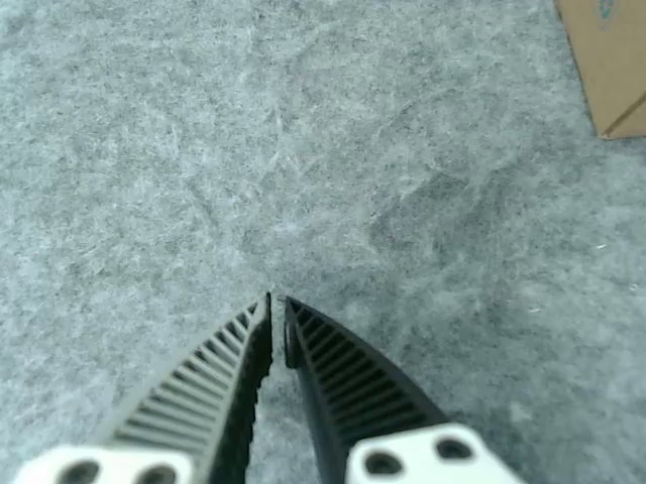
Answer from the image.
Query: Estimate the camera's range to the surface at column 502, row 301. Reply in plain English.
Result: From where the picture was taken, the surface at column 502, row 301 is about 15.0 cm away.
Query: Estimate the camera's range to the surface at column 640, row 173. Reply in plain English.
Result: From where the picture was taken, the surface at column 640, row 173 is about 16.1 cm away.
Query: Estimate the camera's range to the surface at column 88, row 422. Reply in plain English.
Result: From where the picture was taken, the surface at column 88, row 422 is about 14.6 cm away.
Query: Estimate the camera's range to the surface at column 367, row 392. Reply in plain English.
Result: From where the picture was taken, the surface at column 367, row 392 is about 9.2 cm away.
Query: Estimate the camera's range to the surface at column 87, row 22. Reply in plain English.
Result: From where the picture was taken, the surface at column 87, row 22 is about 19.1 cm away.
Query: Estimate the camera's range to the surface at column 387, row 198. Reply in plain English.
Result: From where the picture was taken, the surface at column 387, row 198 is about 16.2 cm away.
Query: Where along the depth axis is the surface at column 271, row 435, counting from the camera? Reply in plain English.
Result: The photo places the surface at column 271, row 435 at a depth of 14.3 cm.
